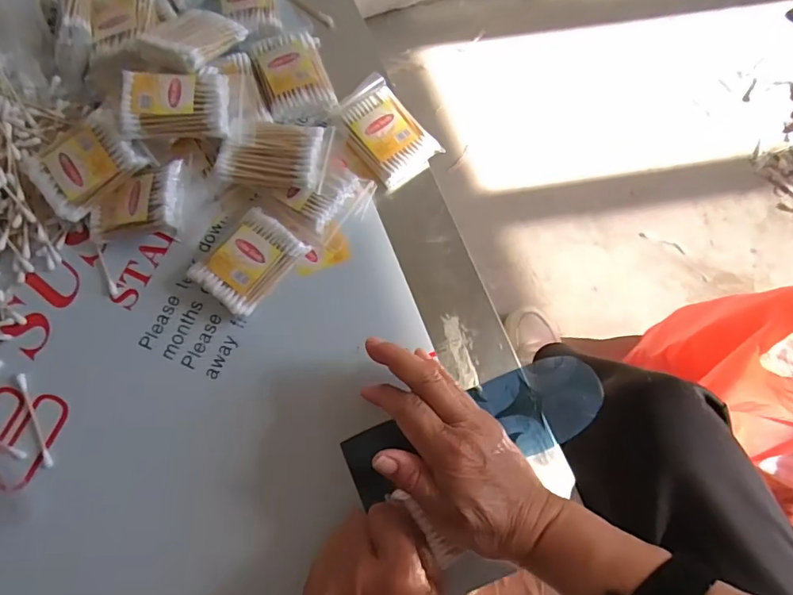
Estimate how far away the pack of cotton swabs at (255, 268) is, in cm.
38.3
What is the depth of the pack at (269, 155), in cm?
39.0
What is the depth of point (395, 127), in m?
0.412
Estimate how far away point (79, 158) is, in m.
0.365
